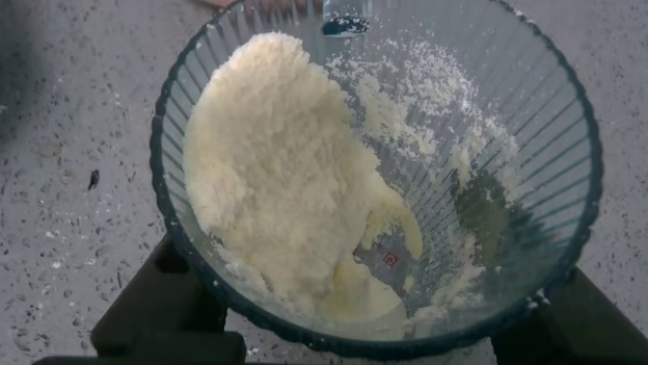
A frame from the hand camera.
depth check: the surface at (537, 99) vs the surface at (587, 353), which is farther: The surface at (537, 99).
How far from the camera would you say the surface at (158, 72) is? 0.205m.
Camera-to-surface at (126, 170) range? 0.183m.
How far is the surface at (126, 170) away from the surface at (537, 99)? 0.190m.
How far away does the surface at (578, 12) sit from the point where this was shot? 0.275m.
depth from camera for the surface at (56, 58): 0.199m.
